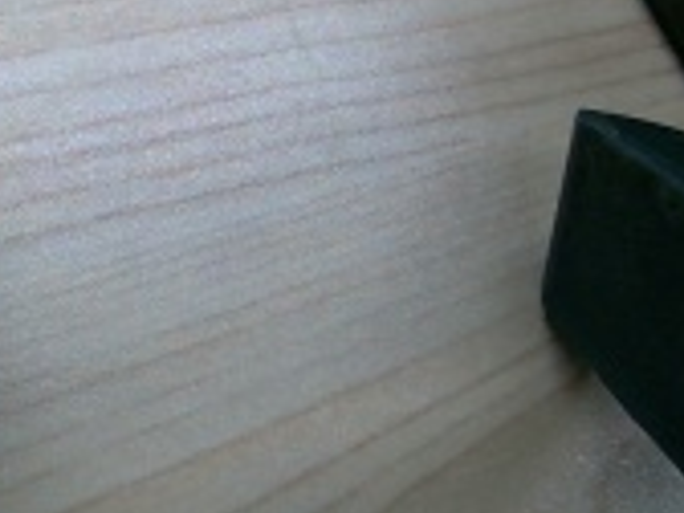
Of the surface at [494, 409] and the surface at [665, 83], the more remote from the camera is the surface at [665, 83].
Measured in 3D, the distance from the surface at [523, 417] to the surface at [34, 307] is 2.2 inches.
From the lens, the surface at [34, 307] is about 3.8 inches away.
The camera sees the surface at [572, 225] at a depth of 3.6 inches.
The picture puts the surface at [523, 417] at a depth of 4.1 inches.
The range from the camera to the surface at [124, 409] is 3.8 inches.
